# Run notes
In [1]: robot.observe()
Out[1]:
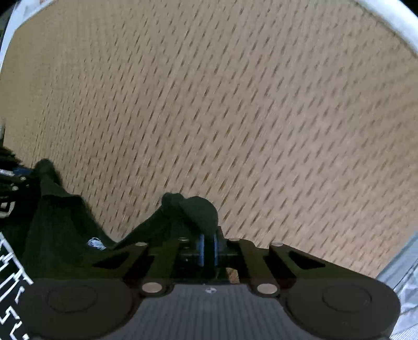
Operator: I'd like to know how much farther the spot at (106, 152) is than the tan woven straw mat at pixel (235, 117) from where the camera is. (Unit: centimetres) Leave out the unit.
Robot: 4.2
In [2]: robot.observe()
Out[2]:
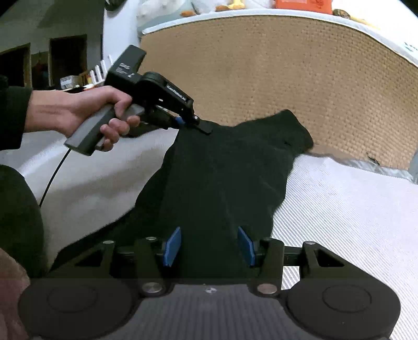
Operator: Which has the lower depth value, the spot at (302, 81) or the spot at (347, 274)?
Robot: spot at (347, 274)
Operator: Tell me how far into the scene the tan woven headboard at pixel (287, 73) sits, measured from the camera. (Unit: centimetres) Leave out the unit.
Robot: 43.4
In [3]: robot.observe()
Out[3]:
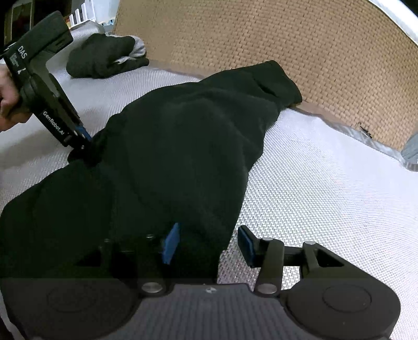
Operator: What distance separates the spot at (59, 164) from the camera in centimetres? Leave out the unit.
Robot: 21.4
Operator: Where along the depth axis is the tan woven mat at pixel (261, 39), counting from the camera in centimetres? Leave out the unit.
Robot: 38.5
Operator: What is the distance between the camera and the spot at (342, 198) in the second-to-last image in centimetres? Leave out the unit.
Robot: 28.2
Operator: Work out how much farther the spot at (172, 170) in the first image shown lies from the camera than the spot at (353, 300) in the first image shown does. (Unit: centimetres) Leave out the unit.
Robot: 15.1
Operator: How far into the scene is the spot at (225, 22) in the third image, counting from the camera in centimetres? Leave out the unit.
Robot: 39.8
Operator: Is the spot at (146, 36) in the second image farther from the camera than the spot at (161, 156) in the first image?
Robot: Yes.
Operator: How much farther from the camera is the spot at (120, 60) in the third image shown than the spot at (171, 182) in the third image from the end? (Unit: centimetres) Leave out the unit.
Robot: 27.8
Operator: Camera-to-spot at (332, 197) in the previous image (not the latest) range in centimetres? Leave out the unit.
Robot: 29.0
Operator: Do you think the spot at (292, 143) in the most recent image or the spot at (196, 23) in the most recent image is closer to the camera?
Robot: spot at (292, 143) in the most recent image
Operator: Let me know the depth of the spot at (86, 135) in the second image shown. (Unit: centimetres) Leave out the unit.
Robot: 20.0
